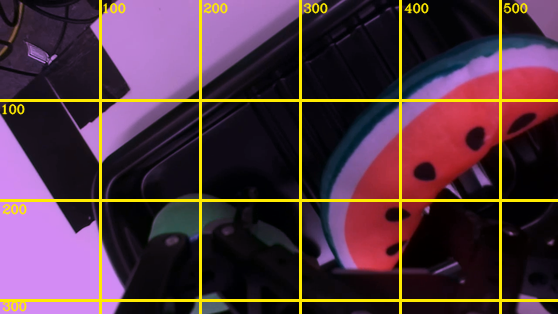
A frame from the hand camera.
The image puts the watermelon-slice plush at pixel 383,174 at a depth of 13.2 centimeters.
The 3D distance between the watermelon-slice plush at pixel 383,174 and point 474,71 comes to 5.0 centimeters.
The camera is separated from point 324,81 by 18.6 centimeters.
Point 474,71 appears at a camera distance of 11.5 centimeters.
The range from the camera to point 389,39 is 17.5 centimeters.
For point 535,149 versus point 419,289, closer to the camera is point 419,289.
